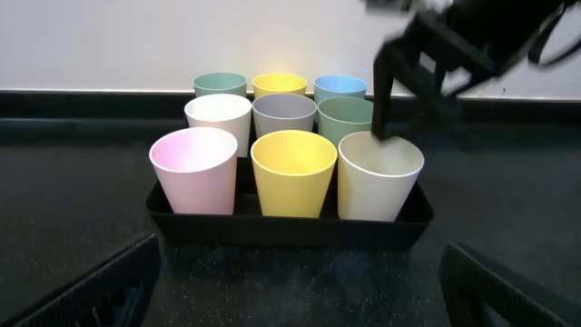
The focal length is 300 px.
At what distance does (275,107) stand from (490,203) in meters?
0.280

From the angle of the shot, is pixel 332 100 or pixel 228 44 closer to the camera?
pixel 332 100

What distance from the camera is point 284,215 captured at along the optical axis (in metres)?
0.263

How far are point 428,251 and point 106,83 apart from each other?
50.6 cm

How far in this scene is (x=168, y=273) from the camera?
25.3 centimetres

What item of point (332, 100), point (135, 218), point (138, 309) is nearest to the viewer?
point (138, 309)

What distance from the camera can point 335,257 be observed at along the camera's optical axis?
0.272 meters

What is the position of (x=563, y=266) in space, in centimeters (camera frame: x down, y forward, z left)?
(9.4, 27.0, -25.8)

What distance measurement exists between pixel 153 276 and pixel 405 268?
0.229 m

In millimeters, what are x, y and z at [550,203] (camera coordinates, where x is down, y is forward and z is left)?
(46, 346, -316)

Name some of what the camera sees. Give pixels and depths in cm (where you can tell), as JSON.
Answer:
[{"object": "cream cup", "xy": [379, 177], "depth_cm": 23.4}, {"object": "pink cup", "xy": [193, 170]}, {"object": "black tray", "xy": [282, 226], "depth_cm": 26.0}, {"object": "yellow cup", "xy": [292, 173]}]

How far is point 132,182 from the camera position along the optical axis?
0.357 meters

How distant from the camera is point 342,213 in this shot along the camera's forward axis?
285 millimetres

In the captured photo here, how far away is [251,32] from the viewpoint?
0.427 m

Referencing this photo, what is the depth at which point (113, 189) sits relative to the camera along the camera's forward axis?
345mm

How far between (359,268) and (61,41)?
510mm

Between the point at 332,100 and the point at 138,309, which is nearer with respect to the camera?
the point at 138,309

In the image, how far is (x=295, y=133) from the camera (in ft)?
0.933
